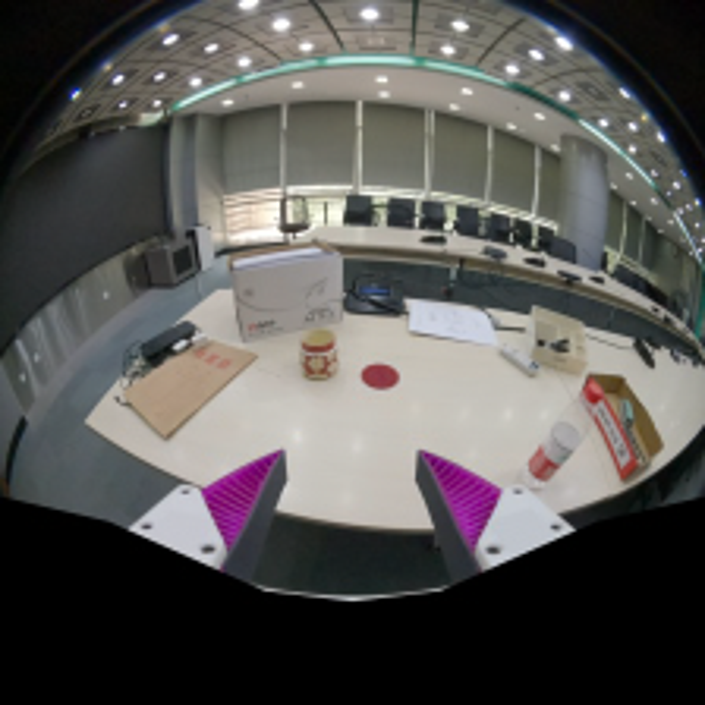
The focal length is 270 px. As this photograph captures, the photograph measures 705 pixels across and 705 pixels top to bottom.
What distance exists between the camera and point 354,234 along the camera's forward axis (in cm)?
222.7

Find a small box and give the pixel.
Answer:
(558, 335)

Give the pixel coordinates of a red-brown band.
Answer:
(319, 350)

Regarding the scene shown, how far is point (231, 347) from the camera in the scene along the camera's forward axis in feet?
2.402

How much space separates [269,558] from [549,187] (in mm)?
7397

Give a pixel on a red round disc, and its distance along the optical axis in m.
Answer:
(382, 376), 0.656 m

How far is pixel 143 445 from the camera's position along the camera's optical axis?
0.427m

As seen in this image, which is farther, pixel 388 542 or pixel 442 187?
pixel 442 187

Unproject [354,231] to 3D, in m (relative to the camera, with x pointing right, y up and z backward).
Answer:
(-0.002, 1.097, -2.358)

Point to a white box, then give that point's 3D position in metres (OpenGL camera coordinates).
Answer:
(284, 294), at (-0.192, 0.157, -0.733)

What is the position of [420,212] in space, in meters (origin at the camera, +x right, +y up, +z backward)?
(1.213, 2.552, -4.510)

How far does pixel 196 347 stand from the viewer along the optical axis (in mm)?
725

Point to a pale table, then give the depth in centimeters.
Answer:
(347, 426), 52.3 centimeters

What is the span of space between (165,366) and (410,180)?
5.203 meters

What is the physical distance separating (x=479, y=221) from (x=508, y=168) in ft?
5.630

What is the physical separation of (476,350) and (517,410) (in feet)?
0.817

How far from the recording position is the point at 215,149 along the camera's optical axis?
3.451m

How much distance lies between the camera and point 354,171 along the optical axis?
13.936ft

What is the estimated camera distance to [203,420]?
512mm

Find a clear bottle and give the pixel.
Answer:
[558, 448]

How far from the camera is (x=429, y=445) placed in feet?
1.591

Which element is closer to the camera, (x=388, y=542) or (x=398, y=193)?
(x=388, y=542)

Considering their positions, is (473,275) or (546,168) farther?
(546,168)
